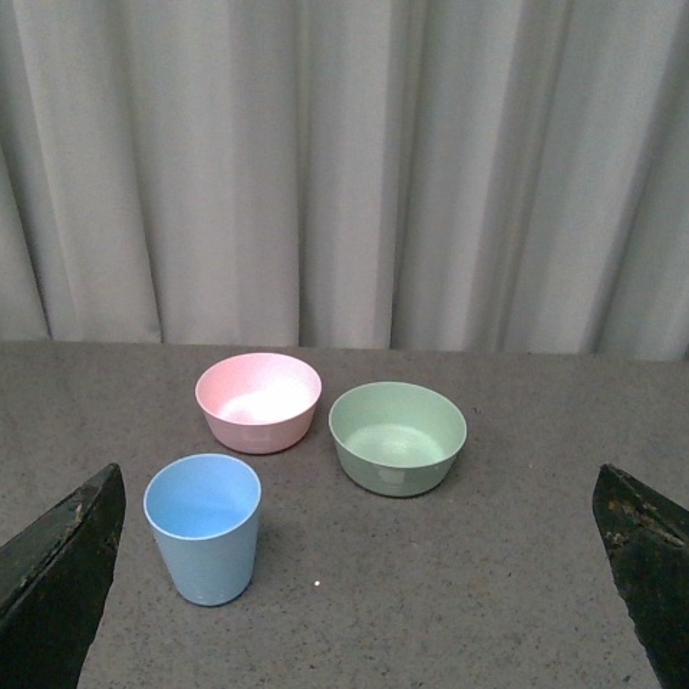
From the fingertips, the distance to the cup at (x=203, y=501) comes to 34cm.
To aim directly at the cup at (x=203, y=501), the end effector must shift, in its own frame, down.
